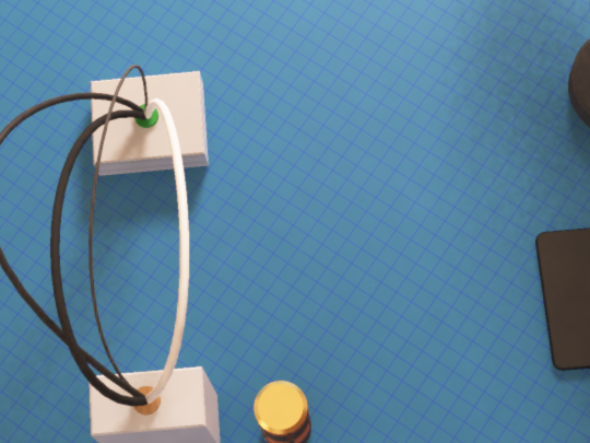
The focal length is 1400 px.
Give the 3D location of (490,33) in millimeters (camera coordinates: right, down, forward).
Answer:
(228, -219, 1632)

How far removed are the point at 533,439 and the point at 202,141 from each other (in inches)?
19.07

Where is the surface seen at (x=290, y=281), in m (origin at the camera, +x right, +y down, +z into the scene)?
(-0.006, 0.067, 1.553)

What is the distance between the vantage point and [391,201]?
1.58 metres

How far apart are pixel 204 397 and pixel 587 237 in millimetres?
472

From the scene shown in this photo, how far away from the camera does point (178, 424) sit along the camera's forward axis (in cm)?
135.2

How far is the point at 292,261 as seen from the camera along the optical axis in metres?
1.56

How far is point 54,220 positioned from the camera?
130.3 centimetres

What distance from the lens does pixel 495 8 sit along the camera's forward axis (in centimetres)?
164.1

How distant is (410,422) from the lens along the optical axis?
1.50m

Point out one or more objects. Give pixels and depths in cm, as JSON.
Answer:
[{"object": "can", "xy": [283, 416], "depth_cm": 137.4}, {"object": "phone", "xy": [578, 299], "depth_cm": 152.5}]

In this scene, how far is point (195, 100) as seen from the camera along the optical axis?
157.7 centimetres

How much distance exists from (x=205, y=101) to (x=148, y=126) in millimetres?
90

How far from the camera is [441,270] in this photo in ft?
5.08

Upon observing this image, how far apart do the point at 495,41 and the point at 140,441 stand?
62.2 centimetres
